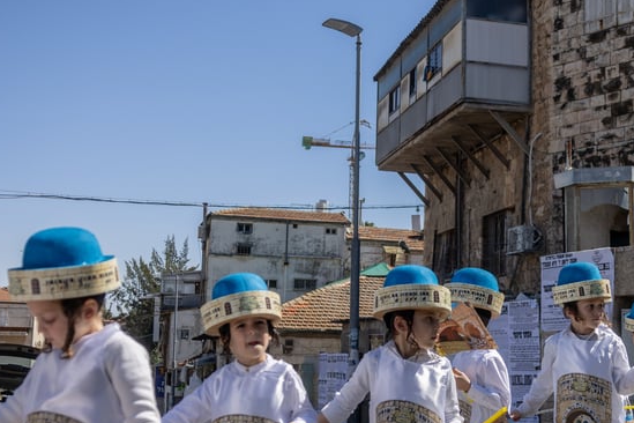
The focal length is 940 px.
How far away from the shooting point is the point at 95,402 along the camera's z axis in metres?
3.53

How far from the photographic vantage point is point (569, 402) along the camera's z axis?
6025 millimetres

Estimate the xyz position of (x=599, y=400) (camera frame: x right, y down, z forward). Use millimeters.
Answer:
(1850, 1239, 5950)

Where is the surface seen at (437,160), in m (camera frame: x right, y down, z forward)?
(3.56, -1.52, 27.66)

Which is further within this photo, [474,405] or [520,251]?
[520,251]

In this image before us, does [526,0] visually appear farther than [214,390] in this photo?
Yes

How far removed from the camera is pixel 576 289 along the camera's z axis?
597 cm

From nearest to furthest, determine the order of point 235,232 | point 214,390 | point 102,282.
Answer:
point 102,282 < point 214,390 < point 235,232

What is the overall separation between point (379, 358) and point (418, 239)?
46.7 m

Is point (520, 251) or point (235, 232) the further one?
point (235, 232)

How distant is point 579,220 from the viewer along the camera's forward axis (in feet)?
63.7

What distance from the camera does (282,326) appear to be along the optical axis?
34131 millimetres

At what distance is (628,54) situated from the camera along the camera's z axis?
67.8ft

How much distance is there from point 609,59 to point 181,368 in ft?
110

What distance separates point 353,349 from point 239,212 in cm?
3849

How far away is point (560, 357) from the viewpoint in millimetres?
6118

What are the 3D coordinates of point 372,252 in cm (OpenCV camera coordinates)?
(355, 262, 5975)

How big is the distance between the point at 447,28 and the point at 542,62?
273 cm

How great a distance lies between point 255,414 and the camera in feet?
15.0

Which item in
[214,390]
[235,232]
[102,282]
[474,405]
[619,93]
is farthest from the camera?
[235,232]

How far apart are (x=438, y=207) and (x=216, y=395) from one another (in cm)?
2478

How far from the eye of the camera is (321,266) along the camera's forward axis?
199 ft

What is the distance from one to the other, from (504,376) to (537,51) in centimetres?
1825
